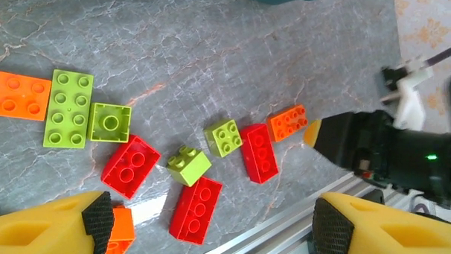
depth relative to the camera, the yellow-green lego at [223, 137] vs the orange lego at [3, 94]: farther or closer?

farther

Answer right or left: which side of the gripper is the orange lego at [3, 94] on in the image?

left

The direction from the green brick at [71, 90] to the yellow-green lego at [223, 137] in the image: down or up?

down

Would a leftward move of the gripper carry it toward the green brick at [71, 90]?

yep

Which way along the left-right axis of the frame is the hand from the small red lego at [134, 159]?

right

